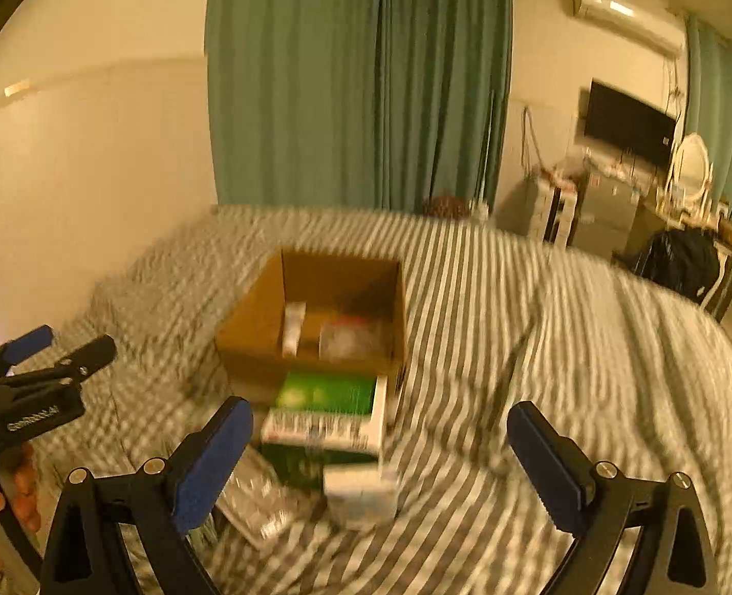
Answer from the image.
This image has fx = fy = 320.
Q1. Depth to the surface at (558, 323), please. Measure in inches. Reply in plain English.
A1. The z-distance from the camera to the surface at (558, 323) is 17.1 in.

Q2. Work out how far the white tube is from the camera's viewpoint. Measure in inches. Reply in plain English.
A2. The white tube appears at a camera distance of 17.5 in.

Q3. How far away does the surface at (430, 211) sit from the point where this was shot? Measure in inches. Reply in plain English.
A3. The distance between the lens and the surface at (430, 211) is 89.1 in.

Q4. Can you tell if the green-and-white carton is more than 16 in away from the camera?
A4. No

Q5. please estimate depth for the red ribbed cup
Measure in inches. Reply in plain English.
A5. I'd need a view that shows the red ribbed cup, and this one doesn't.

